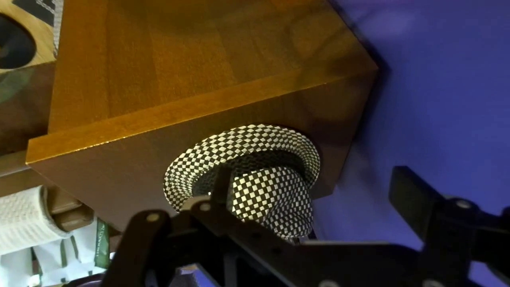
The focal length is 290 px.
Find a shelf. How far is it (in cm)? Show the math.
Pixel: (199, 59)
Endpoints: (50, 115), (361, 115)
Size in pixels = 361 - 50 = 311 px
True size ≈ 40.4 cm
Distance from the camera = focal length · true size / size in pixels = 290 · 40.4 / 311 = 37.7 cm
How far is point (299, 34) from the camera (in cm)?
40.3
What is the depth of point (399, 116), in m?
0.383
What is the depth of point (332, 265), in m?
0.084
